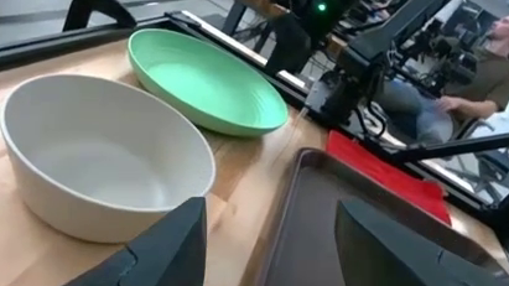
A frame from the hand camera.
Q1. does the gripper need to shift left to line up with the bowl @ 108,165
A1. Yes

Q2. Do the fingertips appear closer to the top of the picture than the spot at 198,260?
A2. Yes

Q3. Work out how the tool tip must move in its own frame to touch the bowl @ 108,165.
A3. Left: 13.7 cm / down: 8.9 cm / forward: 25.7 cm

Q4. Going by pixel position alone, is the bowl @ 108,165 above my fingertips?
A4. Yes

